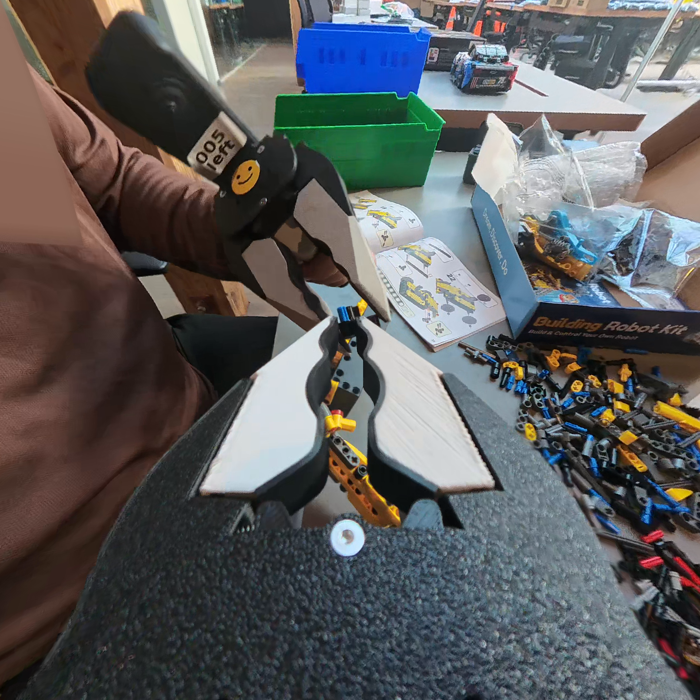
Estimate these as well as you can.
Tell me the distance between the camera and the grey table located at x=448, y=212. approximately 19.9 inches
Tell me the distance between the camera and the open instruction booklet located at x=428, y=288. approximately 14.7 inches
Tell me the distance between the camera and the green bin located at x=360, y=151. approximately 19.7 inches
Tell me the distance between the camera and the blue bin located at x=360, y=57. approximately 25.4 inches
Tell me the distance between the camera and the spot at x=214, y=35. approximately 175.6 inches
